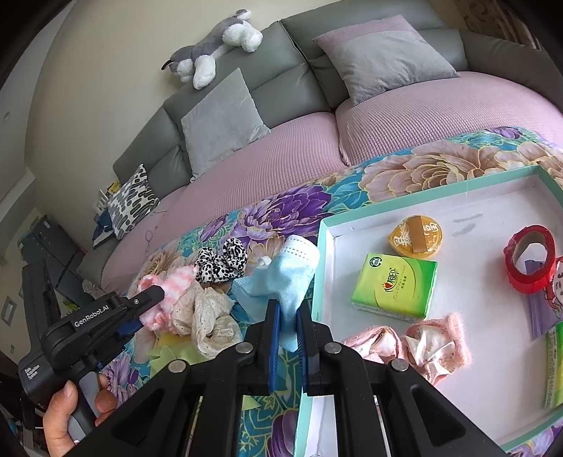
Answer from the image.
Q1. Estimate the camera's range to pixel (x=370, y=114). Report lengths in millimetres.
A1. 465

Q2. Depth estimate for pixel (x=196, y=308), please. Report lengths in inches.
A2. 8.2

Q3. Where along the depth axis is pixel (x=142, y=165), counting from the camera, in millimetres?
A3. 1184

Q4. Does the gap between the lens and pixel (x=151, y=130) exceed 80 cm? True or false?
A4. true

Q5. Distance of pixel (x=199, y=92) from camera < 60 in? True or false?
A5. true

